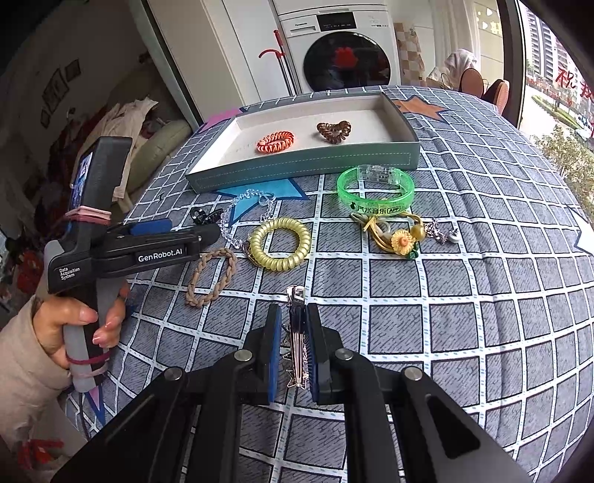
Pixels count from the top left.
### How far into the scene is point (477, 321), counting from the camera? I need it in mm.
115 millimetres

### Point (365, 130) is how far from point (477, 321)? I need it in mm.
288 millimetres

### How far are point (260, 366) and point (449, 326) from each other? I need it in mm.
129 millimetres

